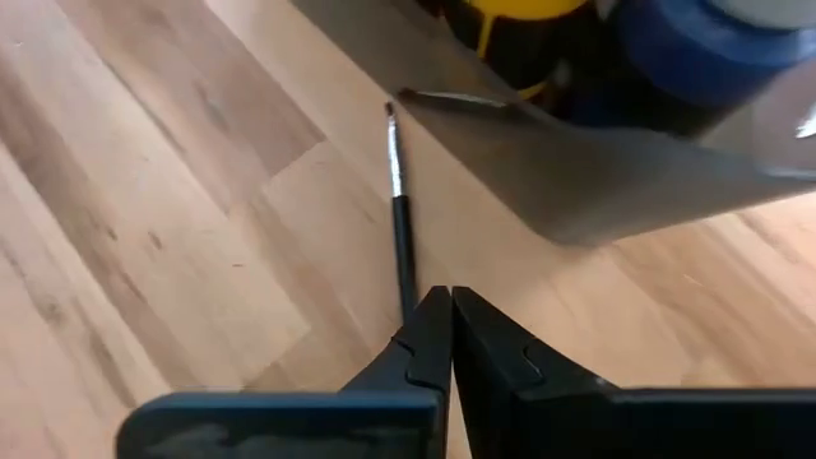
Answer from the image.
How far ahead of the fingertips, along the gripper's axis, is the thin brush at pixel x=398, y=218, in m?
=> 0.034 meters.
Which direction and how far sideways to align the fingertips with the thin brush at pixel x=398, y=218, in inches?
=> Left 0.7 inches.
